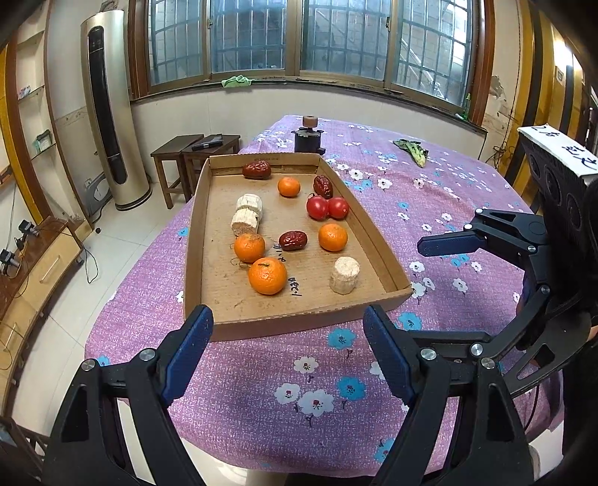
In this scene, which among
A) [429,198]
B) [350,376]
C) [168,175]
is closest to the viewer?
[350,376]

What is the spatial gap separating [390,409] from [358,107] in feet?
4.92

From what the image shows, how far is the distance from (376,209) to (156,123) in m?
1.92

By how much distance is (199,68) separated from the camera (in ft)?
4.31

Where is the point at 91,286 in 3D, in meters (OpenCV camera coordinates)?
(-1.227, 0.258, 1.040)

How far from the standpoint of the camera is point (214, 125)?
1457 mm

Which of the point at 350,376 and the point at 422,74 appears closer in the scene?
the point at 350,376

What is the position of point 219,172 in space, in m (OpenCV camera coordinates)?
(-0.120, -0.127, 0.379)

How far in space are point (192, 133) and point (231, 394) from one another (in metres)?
1.82

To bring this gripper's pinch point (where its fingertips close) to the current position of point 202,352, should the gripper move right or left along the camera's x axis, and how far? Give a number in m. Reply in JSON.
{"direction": "left", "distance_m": 0.041}

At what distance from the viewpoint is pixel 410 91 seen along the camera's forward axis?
1.11m

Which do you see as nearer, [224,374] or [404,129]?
[224,374]

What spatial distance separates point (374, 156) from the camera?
0.52 m

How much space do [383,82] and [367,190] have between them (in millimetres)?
1317

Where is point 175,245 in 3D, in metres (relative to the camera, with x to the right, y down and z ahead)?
(-0.140, -0.001, 0.265)

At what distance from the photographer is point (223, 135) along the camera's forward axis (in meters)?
1.47

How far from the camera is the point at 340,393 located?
15.2cm

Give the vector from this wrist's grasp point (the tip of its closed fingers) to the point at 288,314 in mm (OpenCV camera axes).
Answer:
(1, 17, 38)

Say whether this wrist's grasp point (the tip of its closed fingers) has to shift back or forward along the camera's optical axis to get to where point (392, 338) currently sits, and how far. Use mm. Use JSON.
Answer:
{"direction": "back", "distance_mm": 49}

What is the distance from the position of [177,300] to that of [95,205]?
2113 millimetres

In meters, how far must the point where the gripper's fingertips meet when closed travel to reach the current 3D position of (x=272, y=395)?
0.08

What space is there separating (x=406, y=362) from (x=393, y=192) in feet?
1.26

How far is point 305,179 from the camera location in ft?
1.30

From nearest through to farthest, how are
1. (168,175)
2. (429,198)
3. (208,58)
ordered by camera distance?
(429,198)
(208,58)
(168,175)

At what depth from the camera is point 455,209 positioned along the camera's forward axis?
14.42 inches

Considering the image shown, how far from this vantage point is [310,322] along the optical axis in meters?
0.18

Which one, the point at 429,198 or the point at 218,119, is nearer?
the point at 429,198
